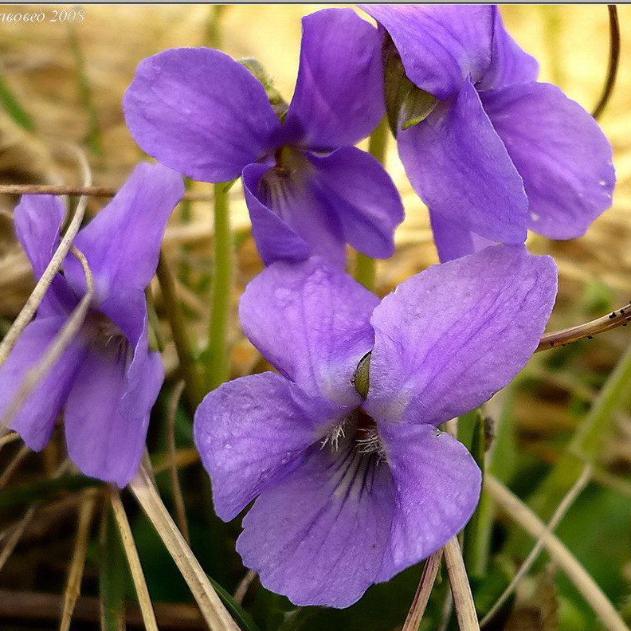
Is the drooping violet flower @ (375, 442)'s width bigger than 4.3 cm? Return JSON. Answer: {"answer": false}
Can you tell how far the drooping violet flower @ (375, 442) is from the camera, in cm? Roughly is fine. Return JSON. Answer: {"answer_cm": 7}
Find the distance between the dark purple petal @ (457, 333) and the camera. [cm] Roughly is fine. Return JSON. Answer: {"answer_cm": 7}
